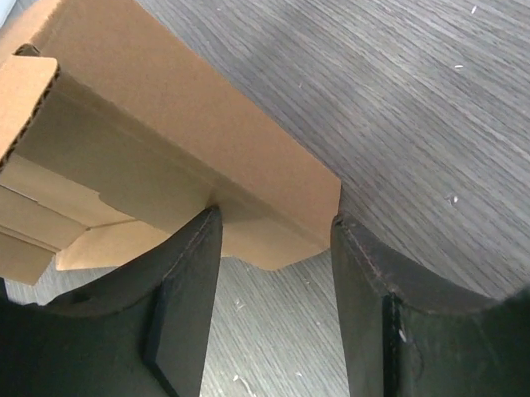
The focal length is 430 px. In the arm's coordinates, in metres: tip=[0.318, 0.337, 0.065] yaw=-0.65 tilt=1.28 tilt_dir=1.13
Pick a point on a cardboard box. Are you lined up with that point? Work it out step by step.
Cardboard box: pixel (82, 135)
Spot straight below the gripper: (273, 218)
Error right in the picture ≈ -0.015 m
Error up in the picture ≈ 0.012 m
Picture right, in the arm's axes = (cos(yaw), sin(yaw)) = (cos(-0.65), sin(-0.65)) = (0.796, -0.605)
Picture up, in the arm's axes = (-sin(yaw), cos(yaw)) = (0.605, 0.796)
Move = error right * picture right + error up * picture up = -0.015 * (0.796, -0.605) + 0.012 * (0.605, 0.796) = (-0.005, 0.019) m
Goal = tip + move = (0.318, 0.337) + (-0.005, 0.019) = (0.313, 0.356) m
Length of the move = sqrt((-0.005)^2 + 0.019^2) = 0.01965 m
Lined up (within 0.02 m)? 0.01965 < 0.02, so yes
